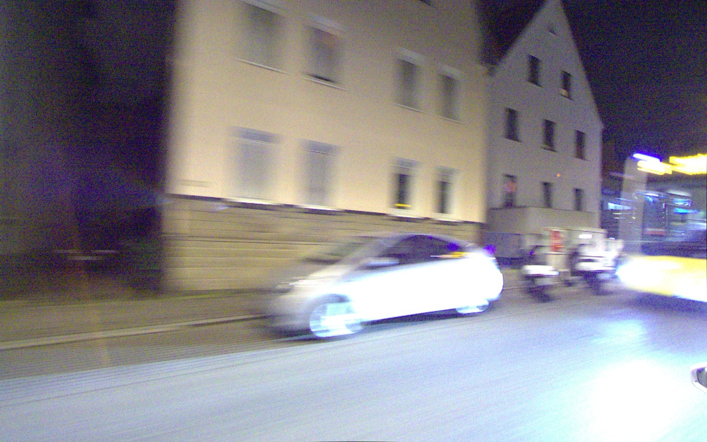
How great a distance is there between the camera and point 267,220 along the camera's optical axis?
28.0 ft

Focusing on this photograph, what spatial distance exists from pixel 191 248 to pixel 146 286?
5.80ft

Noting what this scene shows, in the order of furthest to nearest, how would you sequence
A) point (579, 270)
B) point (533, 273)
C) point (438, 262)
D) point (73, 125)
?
point (73, 125), point (579, 270), point (533, 273), point (438, 262)

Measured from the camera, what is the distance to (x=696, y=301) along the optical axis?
25.0ft

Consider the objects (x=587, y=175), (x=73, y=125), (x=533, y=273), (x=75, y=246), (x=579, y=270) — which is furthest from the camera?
(x=587, y=175)

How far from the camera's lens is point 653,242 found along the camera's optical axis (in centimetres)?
746

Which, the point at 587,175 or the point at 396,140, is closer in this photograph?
the point at 396,140

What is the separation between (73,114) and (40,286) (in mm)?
9146

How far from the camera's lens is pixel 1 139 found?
287 inches

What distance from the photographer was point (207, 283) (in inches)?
308

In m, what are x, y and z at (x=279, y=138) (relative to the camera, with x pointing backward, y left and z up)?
(-8.57, 1.81, 1.94)

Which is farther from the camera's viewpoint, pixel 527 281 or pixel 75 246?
pixel 75 246

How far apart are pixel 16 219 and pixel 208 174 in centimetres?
488

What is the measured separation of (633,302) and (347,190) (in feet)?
22.1

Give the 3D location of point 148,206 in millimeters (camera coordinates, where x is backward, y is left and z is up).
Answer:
(-18183, 10400, 856)

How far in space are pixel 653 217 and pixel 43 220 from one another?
637 inches

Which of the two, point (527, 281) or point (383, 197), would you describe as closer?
point (527, 281)

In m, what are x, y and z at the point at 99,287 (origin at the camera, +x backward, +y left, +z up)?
(-8.17, 5.79, -1.38)

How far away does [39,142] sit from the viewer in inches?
386

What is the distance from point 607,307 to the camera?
706 cm

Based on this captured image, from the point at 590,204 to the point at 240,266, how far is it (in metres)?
20.3

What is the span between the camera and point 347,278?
202 inches

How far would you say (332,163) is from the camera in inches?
378
